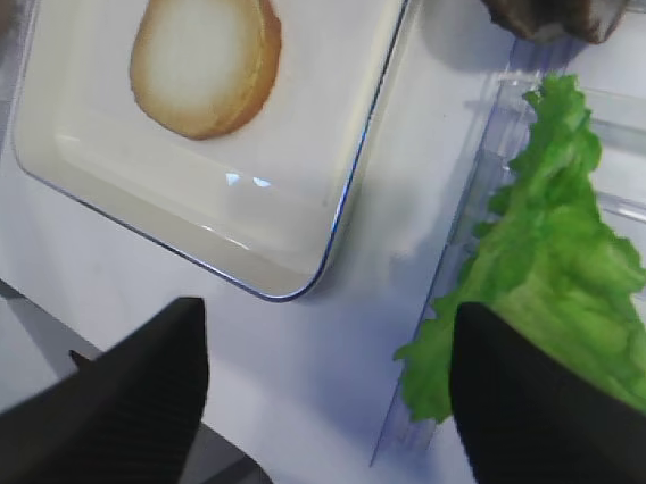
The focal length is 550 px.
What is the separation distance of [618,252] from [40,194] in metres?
0.385

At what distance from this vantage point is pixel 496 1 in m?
0.160

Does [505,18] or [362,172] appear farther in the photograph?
[362,172]

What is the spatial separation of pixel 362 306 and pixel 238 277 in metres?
0.063

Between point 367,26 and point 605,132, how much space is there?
0.383 feet

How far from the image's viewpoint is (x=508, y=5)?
0.161 meters

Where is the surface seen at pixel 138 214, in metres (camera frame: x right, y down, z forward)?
(-0.108, -0.017, 0.329)

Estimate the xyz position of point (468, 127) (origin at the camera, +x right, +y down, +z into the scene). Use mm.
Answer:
(64, -50, 241)

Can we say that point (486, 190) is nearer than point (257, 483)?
Yes

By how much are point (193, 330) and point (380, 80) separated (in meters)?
0.172

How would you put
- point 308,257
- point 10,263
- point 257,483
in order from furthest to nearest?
point 10,263, point 257,483, point 308,257

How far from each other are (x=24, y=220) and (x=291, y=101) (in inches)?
9.60

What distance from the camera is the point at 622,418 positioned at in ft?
0.246

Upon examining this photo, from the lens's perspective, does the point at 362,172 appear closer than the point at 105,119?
Yes

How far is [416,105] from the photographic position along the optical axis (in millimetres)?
253

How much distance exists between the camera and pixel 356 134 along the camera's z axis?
0.872ft

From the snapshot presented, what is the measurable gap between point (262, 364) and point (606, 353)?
0.195 meters

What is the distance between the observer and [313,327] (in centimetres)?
28.7

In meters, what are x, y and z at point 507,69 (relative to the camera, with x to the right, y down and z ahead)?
(0.078, -0.073, 0.231)

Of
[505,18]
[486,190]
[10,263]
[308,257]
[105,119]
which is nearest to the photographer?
[505,18]

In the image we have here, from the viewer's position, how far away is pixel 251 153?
299 millimetres

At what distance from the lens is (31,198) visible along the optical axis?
1.333 feet

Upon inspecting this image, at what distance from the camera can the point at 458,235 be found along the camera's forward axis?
0.245 meters
